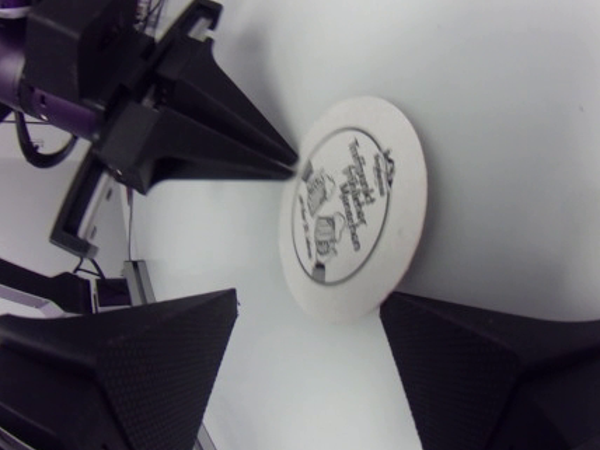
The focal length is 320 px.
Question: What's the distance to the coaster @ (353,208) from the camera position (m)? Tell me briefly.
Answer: 0.126 metres or so.

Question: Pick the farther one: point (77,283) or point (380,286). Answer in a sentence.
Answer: Point (77,283), it's more distant.

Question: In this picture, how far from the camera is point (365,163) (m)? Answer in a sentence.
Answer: The camera is 0.122 metres from point (365,163).

